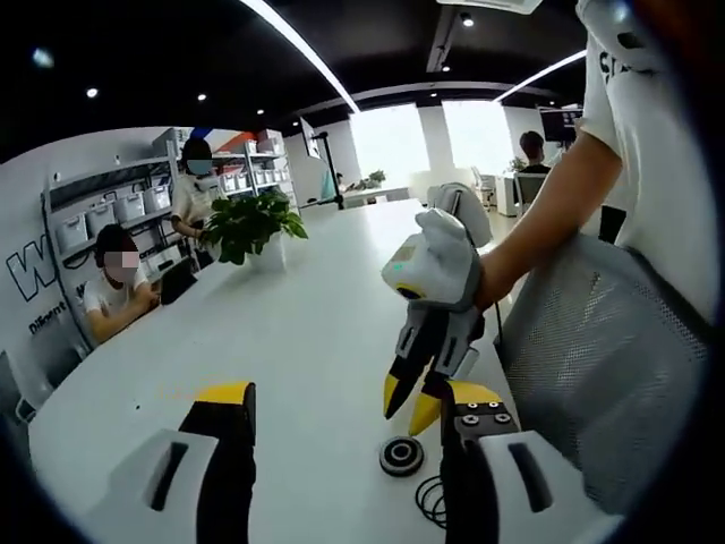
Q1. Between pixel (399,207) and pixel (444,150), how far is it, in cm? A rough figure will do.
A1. Approximately 444 centimeters.

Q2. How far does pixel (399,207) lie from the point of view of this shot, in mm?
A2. Approximately 1550 millimeters.

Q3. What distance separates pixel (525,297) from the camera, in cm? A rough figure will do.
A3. Approximately 27 centimeters.

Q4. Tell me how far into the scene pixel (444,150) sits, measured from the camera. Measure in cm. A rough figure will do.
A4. Approximately 478 centimeters.

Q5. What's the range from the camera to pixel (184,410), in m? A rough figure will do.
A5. Approximately 0.26 meters.

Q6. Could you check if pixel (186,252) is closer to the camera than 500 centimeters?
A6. Yes.

